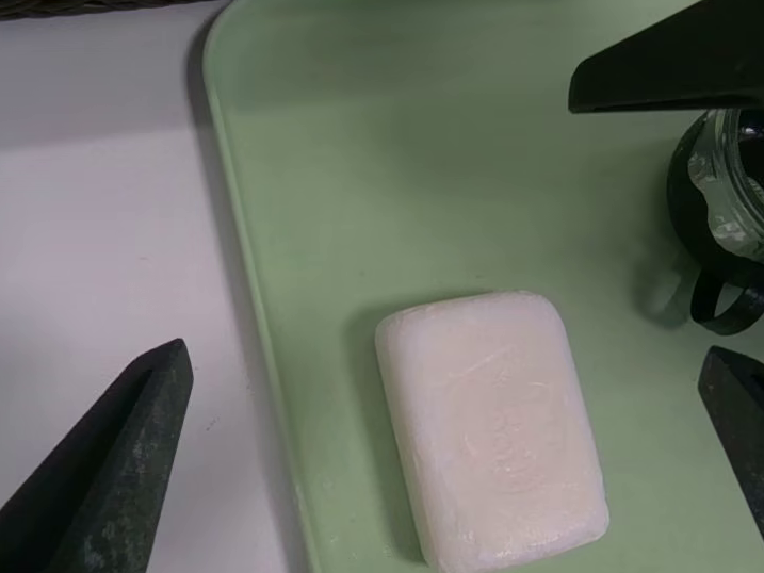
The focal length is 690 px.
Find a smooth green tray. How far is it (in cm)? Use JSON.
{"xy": [426, 186], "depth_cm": 25.5}
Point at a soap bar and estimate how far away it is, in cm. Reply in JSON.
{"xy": [473, 352], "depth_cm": 21.8}
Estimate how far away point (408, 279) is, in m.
0.247
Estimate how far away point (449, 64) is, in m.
0.266
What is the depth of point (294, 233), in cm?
24.2
